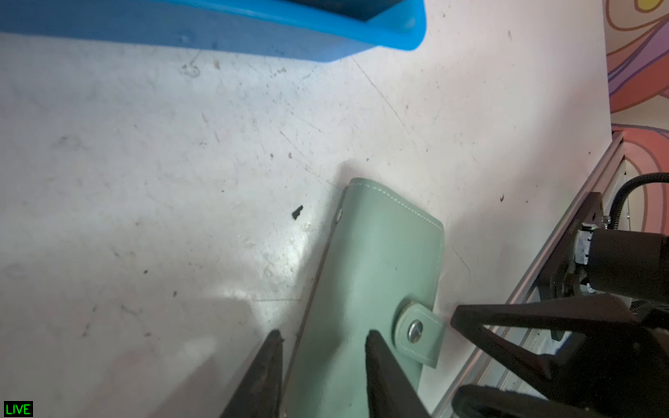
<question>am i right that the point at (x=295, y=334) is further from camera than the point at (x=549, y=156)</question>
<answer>no</answer>
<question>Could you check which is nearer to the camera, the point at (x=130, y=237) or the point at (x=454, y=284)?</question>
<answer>point at (x=130, y=237)</answer>
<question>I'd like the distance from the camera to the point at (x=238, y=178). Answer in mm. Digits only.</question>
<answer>96</answer>
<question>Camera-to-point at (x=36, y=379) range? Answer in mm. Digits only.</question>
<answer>69</answer>
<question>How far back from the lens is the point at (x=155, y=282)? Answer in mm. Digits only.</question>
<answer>83</answer>
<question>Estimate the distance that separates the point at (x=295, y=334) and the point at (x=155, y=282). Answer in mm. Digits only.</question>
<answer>57</answer>
